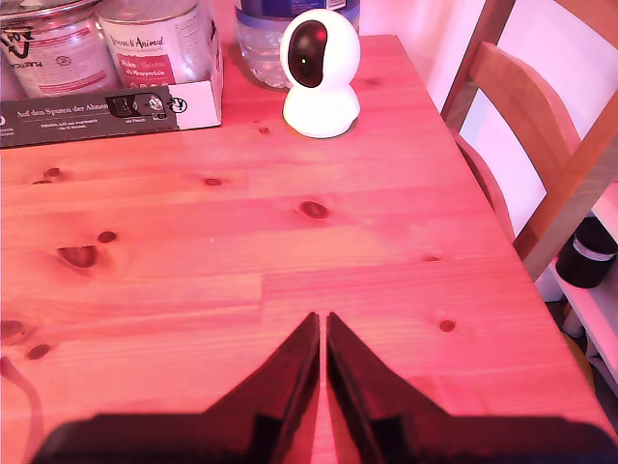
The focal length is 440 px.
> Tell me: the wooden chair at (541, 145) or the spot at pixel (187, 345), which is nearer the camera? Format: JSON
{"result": "spot at pixel (187, 345)"}
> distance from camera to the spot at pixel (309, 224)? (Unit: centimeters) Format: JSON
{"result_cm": 38.3}
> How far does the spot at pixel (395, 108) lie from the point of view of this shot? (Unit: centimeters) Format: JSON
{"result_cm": 52.7}
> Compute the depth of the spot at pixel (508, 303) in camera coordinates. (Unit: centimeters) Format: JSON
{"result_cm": 31.8}
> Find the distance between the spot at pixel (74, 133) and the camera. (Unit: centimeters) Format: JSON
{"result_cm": 48.3}
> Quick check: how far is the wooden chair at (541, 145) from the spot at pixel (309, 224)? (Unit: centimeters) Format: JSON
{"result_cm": 27.5}
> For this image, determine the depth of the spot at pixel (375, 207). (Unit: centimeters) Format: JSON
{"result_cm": 39.8}
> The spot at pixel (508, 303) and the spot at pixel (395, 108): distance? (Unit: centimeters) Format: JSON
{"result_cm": 29.3}
